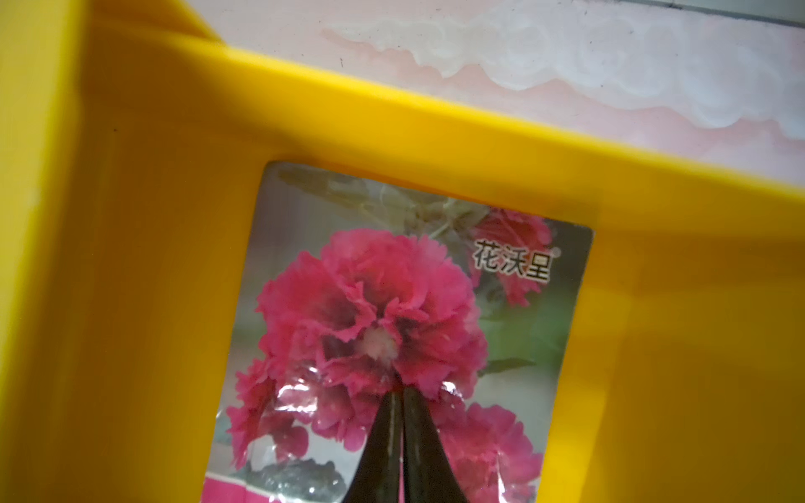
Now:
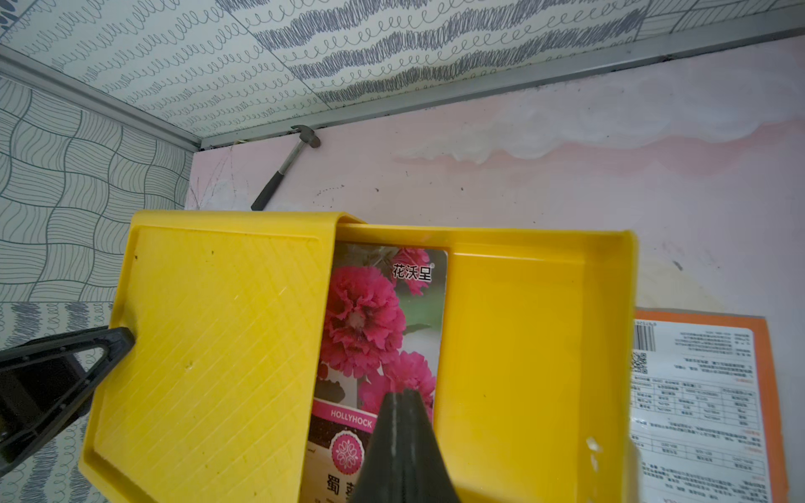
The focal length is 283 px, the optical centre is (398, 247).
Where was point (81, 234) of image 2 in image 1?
out of view
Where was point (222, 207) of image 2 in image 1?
out of view
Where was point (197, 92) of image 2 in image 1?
out of view
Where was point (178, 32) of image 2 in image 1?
out of view
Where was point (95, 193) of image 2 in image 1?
out of view
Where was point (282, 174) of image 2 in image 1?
out of view
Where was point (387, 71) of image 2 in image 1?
out of view
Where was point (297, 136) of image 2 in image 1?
out of view
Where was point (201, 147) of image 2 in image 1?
out of view
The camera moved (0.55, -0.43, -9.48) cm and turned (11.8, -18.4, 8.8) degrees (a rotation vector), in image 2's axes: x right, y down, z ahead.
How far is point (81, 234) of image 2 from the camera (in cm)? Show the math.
In image 1: out of view, so can't triangulate
Depth by eye ≈ 51.1 cm
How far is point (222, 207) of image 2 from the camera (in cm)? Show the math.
In image 1: out of view, so can't triangulate
Depth by eye ≈ 54.3 cm
